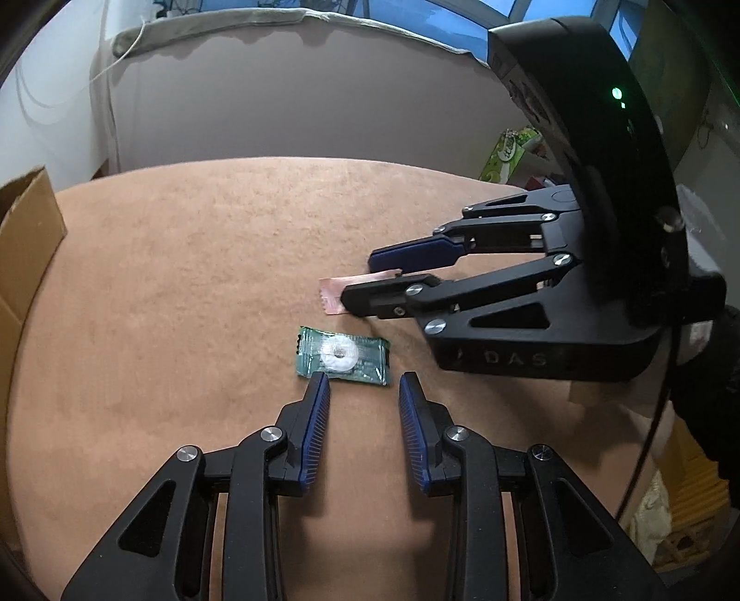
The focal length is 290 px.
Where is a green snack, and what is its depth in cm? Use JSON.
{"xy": [340, 355], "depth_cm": 13.3}
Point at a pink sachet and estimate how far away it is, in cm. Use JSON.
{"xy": [329, 286], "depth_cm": 16.1}
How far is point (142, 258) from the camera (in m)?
0.137
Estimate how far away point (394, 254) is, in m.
0.157
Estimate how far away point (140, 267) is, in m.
0.134
